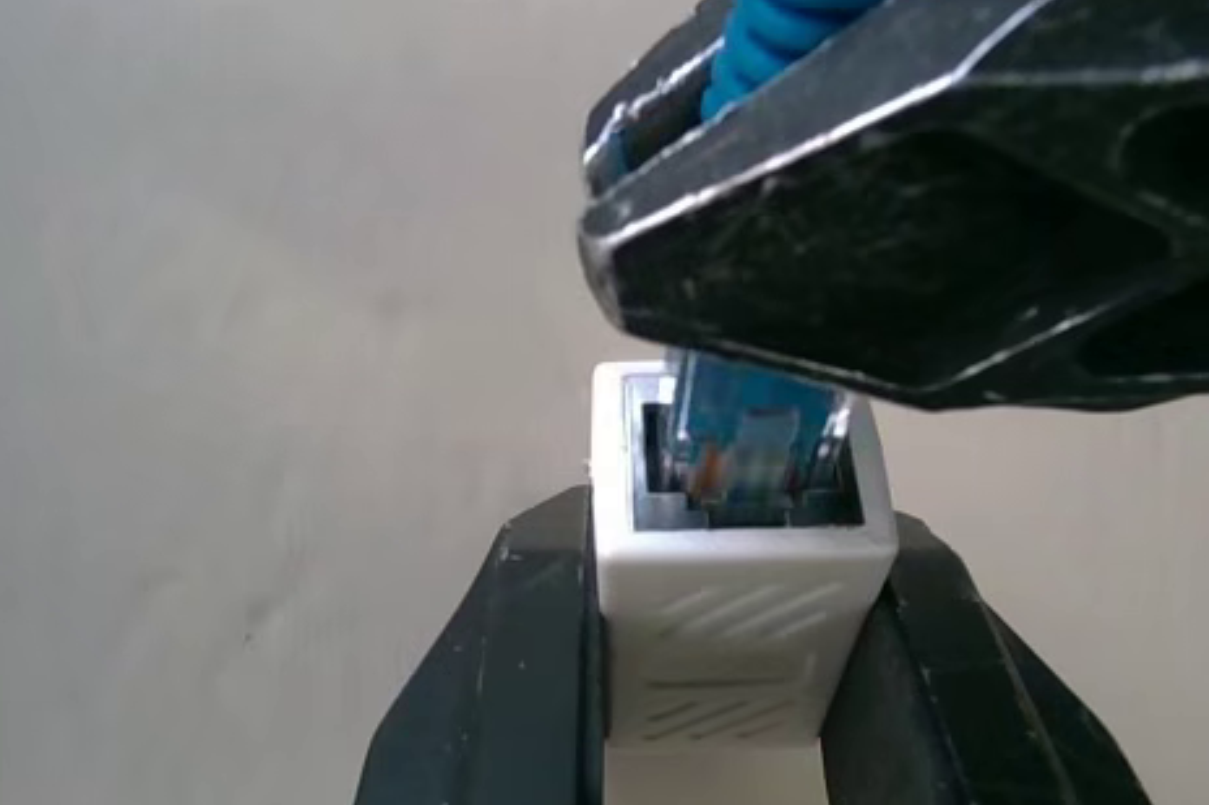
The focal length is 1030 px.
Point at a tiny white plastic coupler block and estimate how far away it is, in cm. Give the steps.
Pixel: (730, 621)
Opposite edges: (598, 557), (895, 547)
Apparent span = √((895 − 598)² + (557 − 547)²) = 297 px
Actual span ≈ 2.1 cm
Distance from the camera = focal length × actual span ÷ apparent span = 1030 × 2.1 ÷ 297 = 7.3 cm
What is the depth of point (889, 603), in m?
0.07
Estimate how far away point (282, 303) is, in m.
0.10
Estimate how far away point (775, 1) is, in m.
0.06
